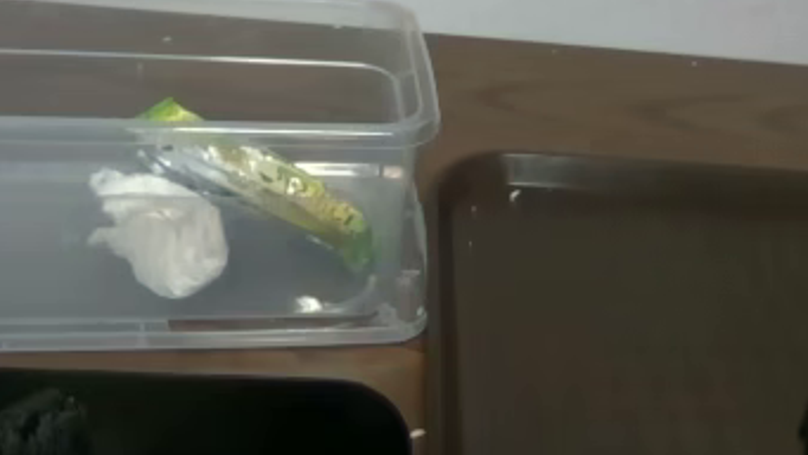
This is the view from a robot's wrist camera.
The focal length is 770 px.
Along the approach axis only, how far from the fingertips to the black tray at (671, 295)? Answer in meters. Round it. 0.23 metres
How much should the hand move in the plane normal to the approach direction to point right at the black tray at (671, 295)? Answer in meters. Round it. 0.11 metres to the right, 0.15 metres down
